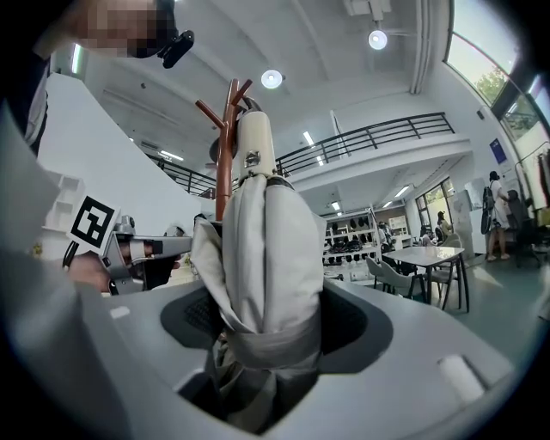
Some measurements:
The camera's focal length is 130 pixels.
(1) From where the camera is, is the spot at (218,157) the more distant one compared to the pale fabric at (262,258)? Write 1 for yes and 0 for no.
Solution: 1
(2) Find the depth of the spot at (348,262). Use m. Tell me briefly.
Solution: 2.83 metres.
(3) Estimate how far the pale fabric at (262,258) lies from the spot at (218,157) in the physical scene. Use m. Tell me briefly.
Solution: Roughly 0.26 metres.
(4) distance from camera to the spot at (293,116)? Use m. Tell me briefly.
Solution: Estimated at 3.74 metres.
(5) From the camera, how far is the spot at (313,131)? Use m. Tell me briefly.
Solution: Its depth is about 4.20 metres.
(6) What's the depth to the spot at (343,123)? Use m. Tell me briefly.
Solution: I'd say 3.25 metres.
